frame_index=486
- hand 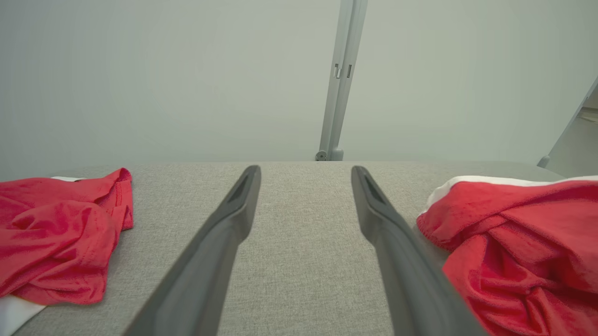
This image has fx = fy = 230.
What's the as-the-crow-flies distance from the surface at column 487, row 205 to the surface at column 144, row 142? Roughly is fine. 74 cm
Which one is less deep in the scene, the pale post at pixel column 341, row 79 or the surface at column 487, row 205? The surface at column 487, row 205 is nearer the lens.
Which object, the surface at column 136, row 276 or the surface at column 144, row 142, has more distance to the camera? Looks like the surface at column 144, row 142.
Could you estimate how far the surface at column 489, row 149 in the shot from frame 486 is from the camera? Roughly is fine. The camera is 86 cm from the surface at column 489, row 149 in the shot from frame 486.
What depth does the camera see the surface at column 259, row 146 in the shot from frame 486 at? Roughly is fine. Roughly 69 cm.
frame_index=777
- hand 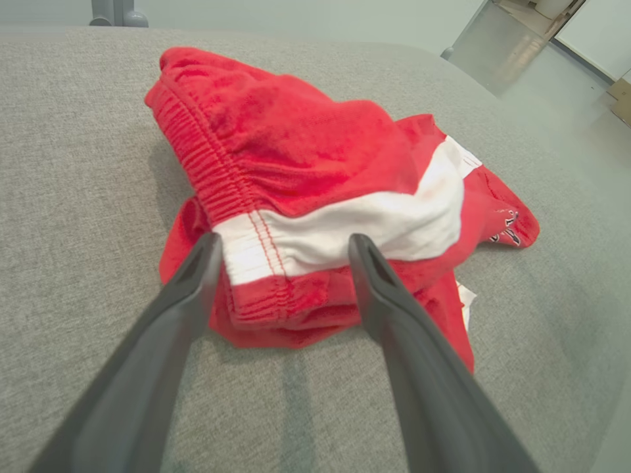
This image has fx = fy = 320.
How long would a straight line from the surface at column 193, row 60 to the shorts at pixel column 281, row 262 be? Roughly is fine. Roughly 10 cm.
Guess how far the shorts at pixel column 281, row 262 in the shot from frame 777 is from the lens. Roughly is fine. Its depth is about 11 cm.
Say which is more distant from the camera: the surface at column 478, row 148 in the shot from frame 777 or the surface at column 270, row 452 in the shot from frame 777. The surface at column 478, row 148 in the shot from frame 777 is further away.
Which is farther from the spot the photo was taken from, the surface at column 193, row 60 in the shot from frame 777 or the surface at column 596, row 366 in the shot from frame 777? That's the surface at column 596, row 366 in the shot from frame 777.
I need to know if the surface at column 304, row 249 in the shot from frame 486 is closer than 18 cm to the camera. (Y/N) N
